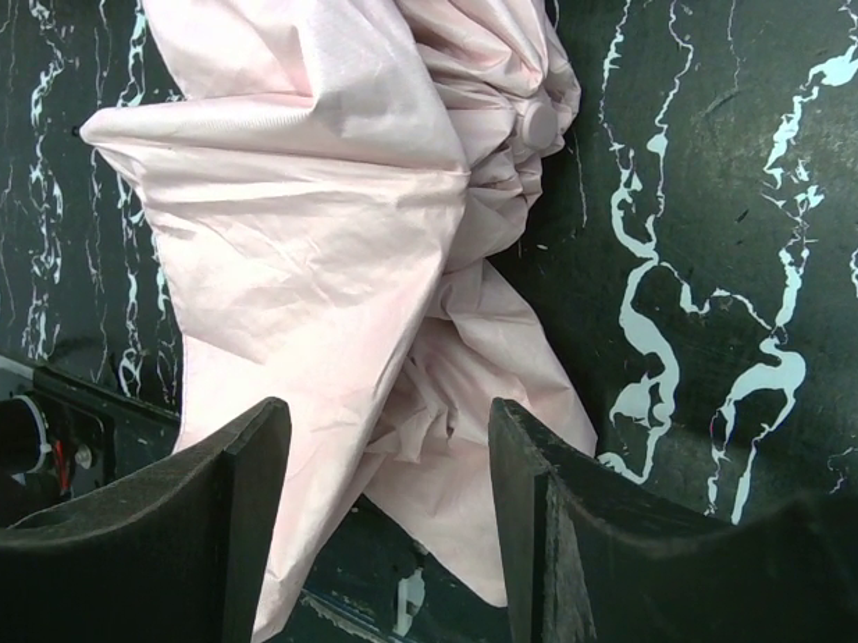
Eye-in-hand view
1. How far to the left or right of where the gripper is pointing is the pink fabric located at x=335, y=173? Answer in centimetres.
left by 1.6 centimeters
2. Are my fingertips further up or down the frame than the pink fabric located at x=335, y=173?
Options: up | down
down
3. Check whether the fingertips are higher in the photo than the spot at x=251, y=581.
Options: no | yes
yes
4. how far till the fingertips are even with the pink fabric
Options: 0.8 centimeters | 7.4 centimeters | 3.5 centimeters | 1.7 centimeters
7.4 centimeters
